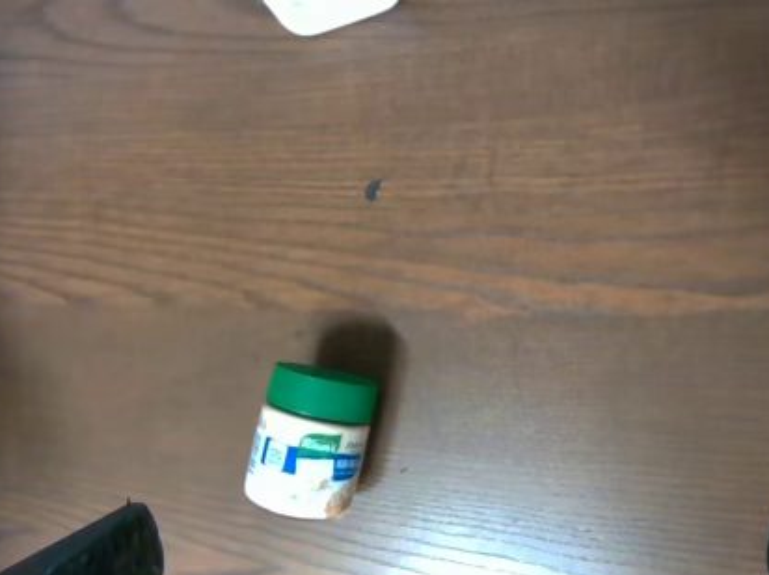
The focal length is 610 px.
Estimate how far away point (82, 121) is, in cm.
49.6
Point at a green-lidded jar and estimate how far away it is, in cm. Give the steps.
Location: (321, 399)
Endpoints: (258, 429), (362, 456)
Apparent span = √((362 - 258)² + (456 - 429)²) = 107 px
Real span ≈ 6.3 cm
Distance = focal length · real span / apparent span = 610 · 6.3 / 107 = 35.9 cm
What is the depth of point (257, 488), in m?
0.354
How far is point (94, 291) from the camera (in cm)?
47.9
